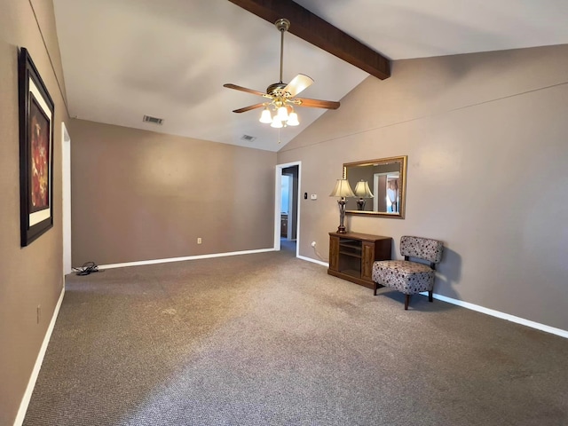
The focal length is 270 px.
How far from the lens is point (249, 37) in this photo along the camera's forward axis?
10.3ft

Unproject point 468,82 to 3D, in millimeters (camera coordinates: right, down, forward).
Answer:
(2209, -1560, 3184)

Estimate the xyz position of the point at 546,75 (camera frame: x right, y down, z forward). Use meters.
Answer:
(2.61, -1.37, 2.64)

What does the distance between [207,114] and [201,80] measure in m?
0.87

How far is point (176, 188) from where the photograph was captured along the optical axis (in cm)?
515

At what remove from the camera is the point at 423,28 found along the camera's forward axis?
9.29ft

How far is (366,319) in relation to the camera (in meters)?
2.81

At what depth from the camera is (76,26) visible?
2689mm

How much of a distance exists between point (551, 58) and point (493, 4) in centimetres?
102

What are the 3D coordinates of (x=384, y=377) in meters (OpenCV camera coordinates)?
(0.72, 1.17, 1.89)

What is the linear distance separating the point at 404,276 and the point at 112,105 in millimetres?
4727

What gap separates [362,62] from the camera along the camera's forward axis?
11.7 feet

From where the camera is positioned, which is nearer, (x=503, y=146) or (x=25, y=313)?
(x=25, y=313)

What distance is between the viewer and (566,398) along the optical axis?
1.73 m

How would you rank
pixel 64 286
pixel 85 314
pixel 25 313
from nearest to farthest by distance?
pixel 25 313 → pixel 85 314 → pixel 64 286

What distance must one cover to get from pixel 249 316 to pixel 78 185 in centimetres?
359

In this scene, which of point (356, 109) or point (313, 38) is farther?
point (356, 109)

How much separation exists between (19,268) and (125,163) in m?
3.58

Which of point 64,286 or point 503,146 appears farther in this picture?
point 64,286

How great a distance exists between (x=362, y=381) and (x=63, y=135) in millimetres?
4334

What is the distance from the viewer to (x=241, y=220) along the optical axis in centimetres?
606

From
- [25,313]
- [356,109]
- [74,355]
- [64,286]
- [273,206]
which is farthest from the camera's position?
[273,206]

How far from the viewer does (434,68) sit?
349 cm
